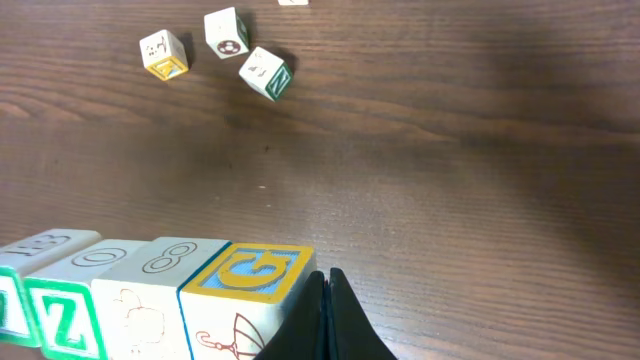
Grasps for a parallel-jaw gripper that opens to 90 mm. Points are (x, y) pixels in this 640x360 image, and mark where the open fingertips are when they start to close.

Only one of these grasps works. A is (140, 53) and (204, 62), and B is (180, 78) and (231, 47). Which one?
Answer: A

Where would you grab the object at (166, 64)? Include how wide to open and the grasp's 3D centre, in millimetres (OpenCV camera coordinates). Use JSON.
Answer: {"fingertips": [[134, 65], [206, 68]], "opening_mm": 83, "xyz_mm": [-148, -112, 323]}

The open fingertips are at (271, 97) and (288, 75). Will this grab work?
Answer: No

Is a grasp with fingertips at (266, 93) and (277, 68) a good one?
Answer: No

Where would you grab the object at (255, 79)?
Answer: [[260, 105], [284, 56]]

